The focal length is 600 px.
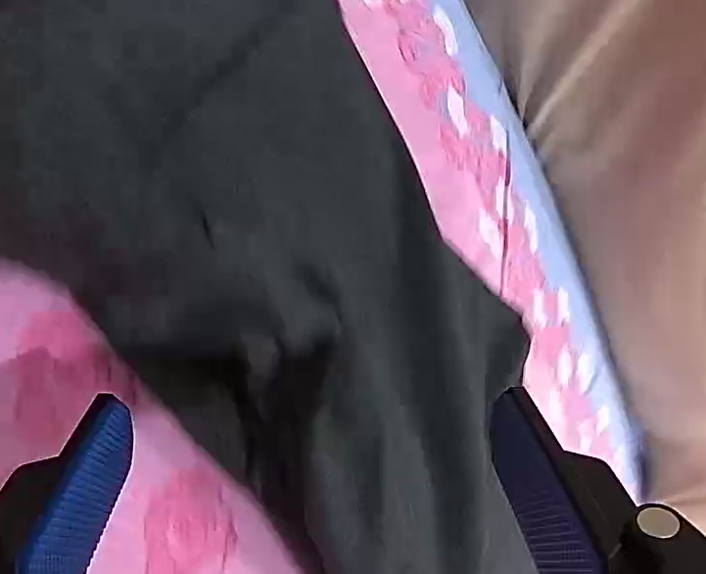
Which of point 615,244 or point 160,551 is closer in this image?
point 160,551

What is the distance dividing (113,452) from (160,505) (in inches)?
2.28

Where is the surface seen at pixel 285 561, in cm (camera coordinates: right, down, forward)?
(-2.2, 9.6, 19.4)

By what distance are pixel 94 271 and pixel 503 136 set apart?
0.445m

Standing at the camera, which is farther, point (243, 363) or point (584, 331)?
point (584, 331)

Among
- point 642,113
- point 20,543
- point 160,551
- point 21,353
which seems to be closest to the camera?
point 20,543

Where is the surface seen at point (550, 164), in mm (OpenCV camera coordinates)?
(206, -124, 595)

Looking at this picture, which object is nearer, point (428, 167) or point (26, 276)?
point (26, 276)

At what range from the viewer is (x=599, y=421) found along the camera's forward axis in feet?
2.239

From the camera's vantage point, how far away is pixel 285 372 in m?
0.180

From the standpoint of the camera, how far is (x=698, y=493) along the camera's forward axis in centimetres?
77.1

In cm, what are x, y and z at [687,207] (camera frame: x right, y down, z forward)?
(31.6, -7.0, 50.4)

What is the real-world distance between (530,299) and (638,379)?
315mm

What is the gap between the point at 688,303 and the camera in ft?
1.863

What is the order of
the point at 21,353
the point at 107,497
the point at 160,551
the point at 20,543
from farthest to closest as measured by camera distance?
1. the point at 160,551
2. the point at 21,353
3. the point at 107,497
4. the point at 20,543

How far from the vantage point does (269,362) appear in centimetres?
17.4

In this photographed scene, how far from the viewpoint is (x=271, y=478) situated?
185 millimetres

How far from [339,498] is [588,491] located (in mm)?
113

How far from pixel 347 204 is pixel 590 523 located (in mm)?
155

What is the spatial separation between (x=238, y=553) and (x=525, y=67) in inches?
19.87

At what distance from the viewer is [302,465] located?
180mm

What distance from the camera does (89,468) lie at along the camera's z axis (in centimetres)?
9.2

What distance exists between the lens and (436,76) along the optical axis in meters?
0.400
